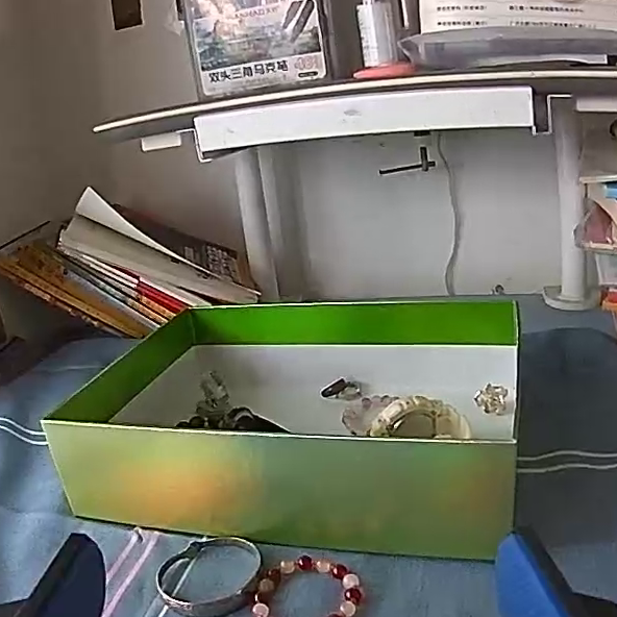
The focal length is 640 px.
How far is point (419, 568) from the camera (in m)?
0.320
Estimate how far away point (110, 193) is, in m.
0.805
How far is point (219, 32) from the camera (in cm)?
54.3
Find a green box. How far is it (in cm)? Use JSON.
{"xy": [294, 487], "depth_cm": 32.9}
